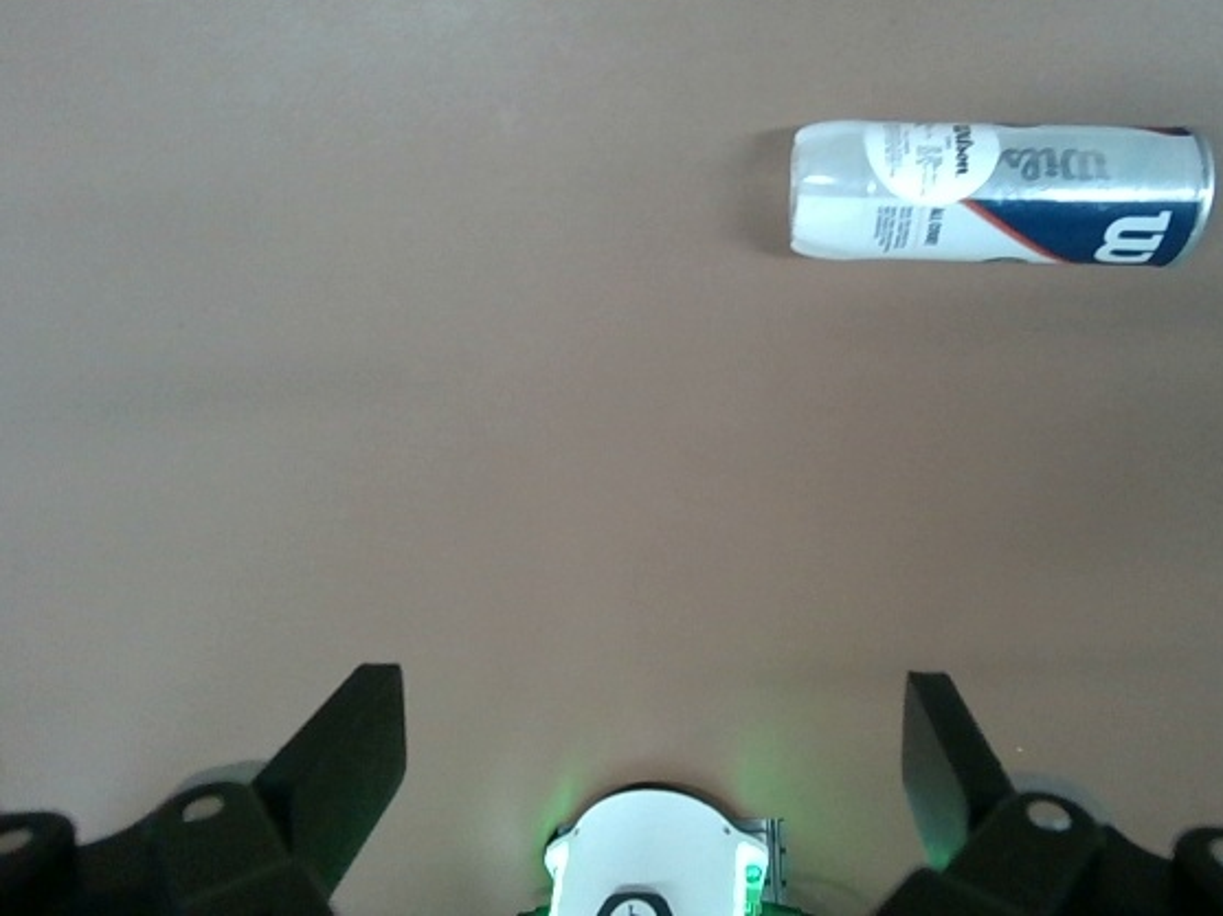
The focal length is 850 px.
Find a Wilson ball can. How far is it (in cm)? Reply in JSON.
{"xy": [1000, 198], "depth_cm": 43.6}
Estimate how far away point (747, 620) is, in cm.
63.1
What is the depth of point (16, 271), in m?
0.554
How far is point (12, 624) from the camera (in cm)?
66.8
